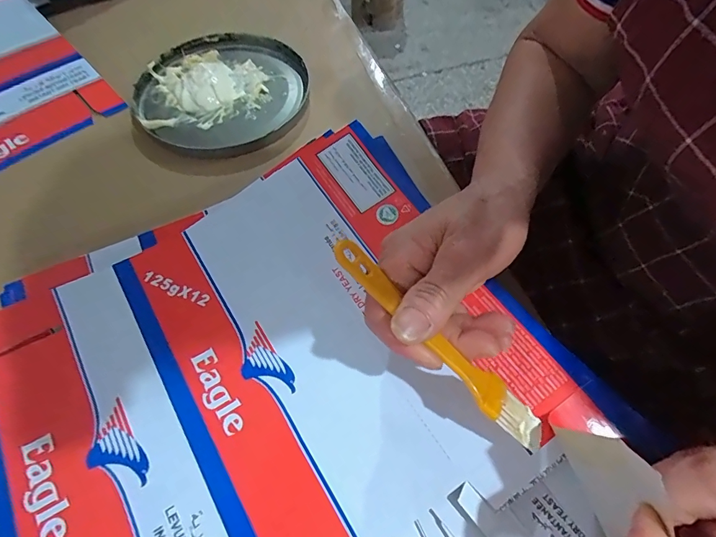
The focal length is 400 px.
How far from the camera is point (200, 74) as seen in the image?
39.2 cm

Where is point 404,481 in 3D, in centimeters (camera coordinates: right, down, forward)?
(2.5, 11.4, 21.7)

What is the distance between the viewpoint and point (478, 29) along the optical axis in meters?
1.741

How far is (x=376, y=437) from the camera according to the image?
22.7 cm

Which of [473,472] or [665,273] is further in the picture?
[665,273]

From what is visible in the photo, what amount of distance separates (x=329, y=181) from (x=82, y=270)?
0.631 ft

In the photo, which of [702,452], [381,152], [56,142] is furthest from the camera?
[56,142]

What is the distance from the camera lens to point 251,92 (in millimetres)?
396

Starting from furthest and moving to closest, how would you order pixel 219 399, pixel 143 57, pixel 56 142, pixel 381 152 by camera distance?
pixel 143 57
pixel 56 142
pixel 381 152
pixel 219 399

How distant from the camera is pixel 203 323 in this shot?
26.1 centimetres

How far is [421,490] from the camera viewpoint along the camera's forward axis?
0.214 metres

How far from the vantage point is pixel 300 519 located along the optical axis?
20.9 cm

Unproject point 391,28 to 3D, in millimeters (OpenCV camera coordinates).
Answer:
(142, -1006, 1691)

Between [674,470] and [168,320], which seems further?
[168,320]

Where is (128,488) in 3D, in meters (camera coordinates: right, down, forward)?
(-0.118, 0.113, 0.207)

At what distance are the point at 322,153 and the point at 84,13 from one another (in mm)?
376

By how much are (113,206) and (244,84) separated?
0.567 ft

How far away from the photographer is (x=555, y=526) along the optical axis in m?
0.203

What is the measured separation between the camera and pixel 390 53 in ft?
5.422

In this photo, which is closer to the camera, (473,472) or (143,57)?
(473,472)

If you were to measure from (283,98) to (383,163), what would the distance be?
166 mm

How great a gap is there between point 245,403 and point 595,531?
0.194 meters

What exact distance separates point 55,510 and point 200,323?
0.114 meters
